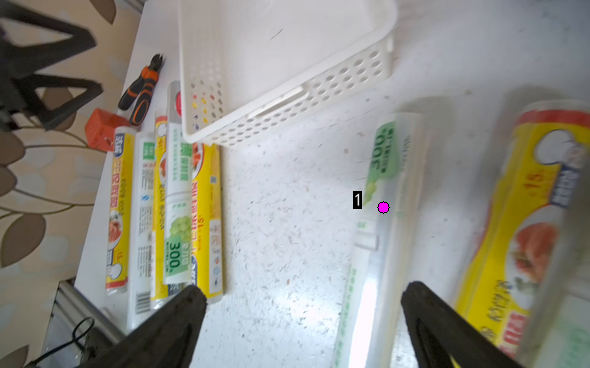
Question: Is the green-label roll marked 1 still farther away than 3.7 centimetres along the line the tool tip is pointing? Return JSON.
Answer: {"answer": true}

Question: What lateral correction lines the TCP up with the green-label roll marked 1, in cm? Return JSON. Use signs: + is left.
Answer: {"left_cm": -7.4}

